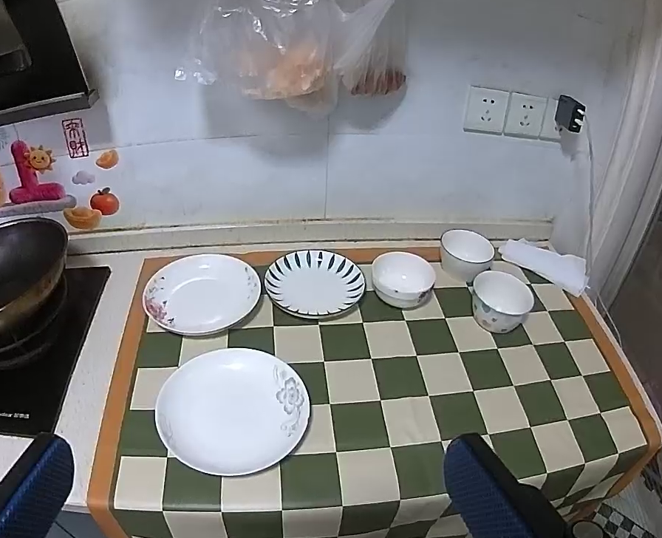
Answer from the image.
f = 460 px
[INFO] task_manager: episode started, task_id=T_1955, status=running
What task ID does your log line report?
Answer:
T_1955
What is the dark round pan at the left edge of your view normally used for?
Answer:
Cooking food
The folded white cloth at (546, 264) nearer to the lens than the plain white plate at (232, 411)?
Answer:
no
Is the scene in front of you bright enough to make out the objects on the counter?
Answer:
Yes, it's well lit
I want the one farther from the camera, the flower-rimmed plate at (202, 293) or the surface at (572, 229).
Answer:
surface at (572, 229)
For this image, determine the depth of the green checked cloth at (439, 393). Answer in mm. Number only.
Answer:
659
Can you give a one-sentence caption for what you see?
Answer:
Plates and bowls sit on a checkered covering on a kitchen counter beside a stove.
